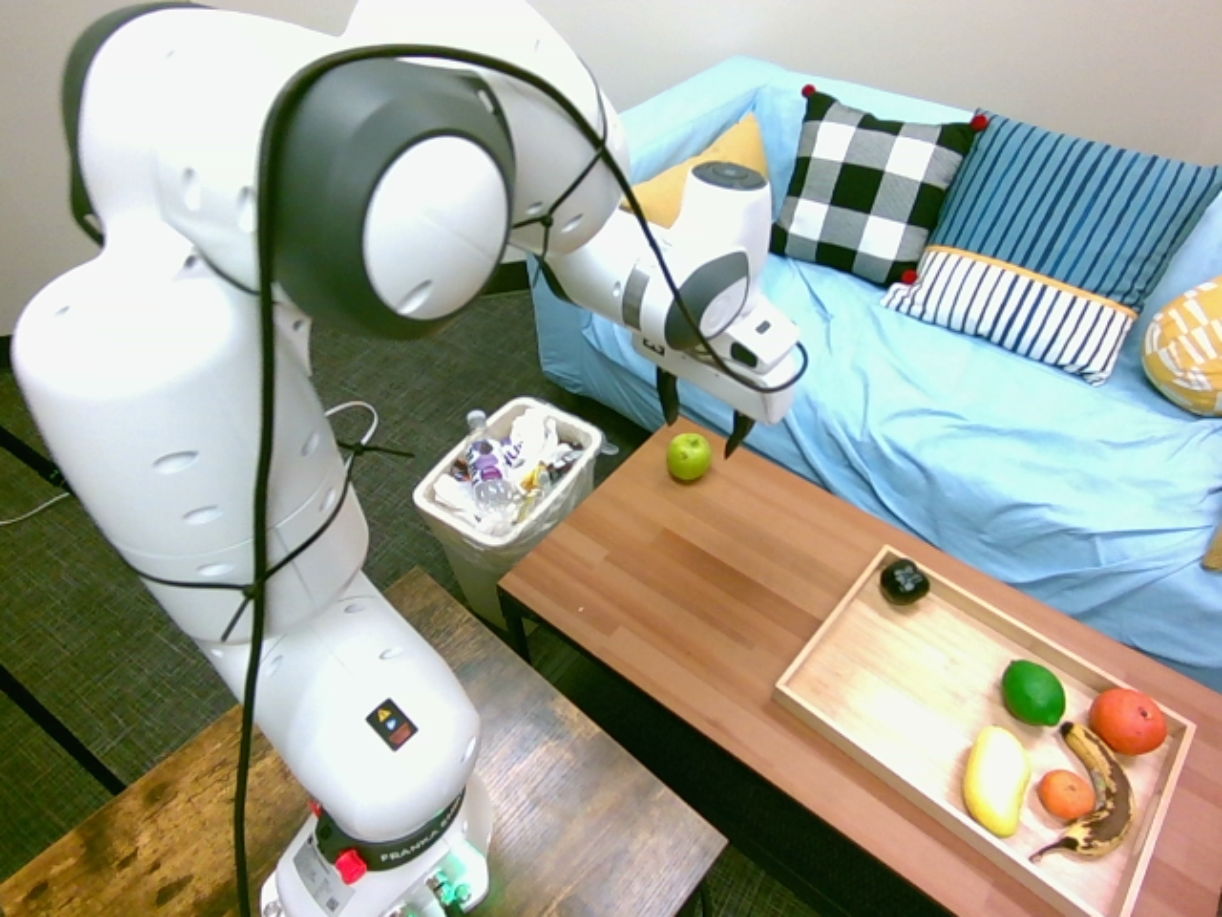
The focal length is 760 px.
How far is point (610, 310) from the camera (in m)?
0.689
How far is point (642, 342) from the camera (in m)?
0.882
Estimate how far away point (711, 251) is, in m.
0.654
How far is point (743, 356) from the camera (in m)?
0.756
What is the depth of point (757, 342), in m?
0.750
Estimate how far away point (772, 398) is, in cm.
77.9
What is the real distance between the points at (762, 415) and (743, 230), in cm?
21.3
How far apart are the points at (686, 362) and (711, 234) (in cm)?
21.2
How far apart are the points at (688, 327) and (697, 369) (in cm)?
18.7
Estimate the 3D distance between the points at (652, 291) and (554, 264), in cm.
9.9
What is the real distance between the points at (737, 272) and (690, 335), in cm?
7.0
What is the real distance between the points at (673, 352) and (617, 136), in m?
0.402
